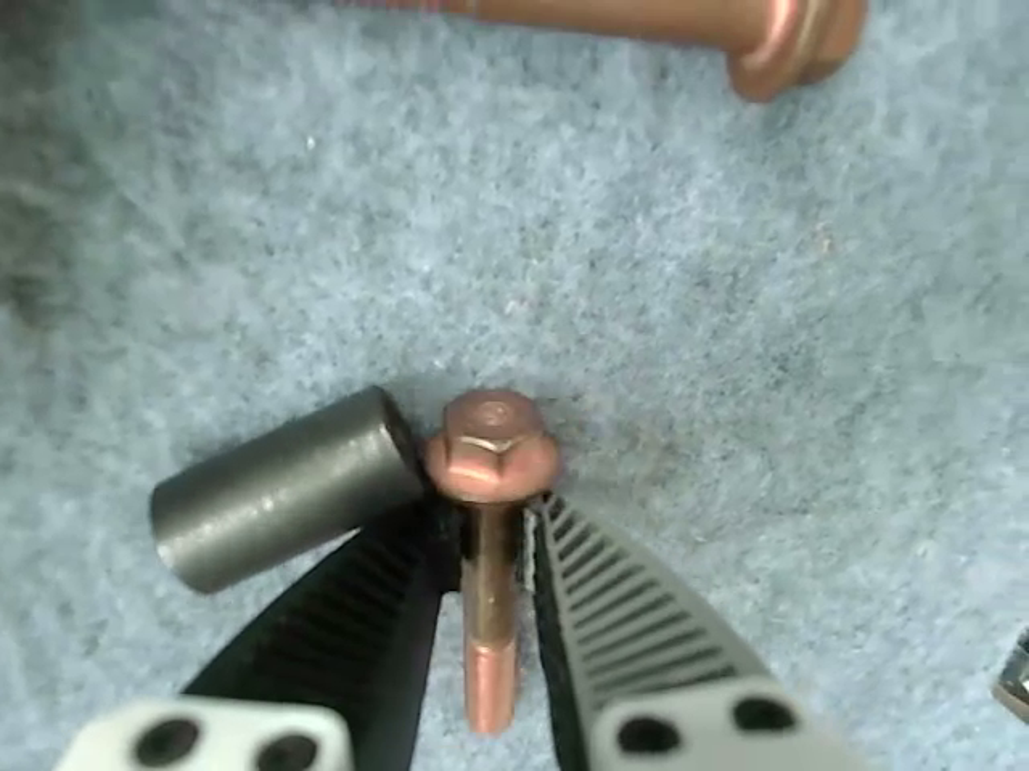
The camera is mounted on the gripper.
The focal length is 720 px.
Question: Judging by the image, how wide do you think the dark grey metal sleeve at (x=280, y=490) is (inches)? Number only.
Answer: 0.7

Question: What is the direct line distance between the dark grey metal sleeve at (x=280, y=490) and the copper hex-flange bolt at (x=486, y=562) (inches)? Number only.
Answer: 1.4

Question: Let me know the depth of the copper hex-flange bolt at (x=486, y=562). (Unit: inches) Number only.
Answer: 4.6

Question: distance from camera to the dark grey metal sleeve at (x=280, y=490) (inches)? Number only.
Answer: 3.8

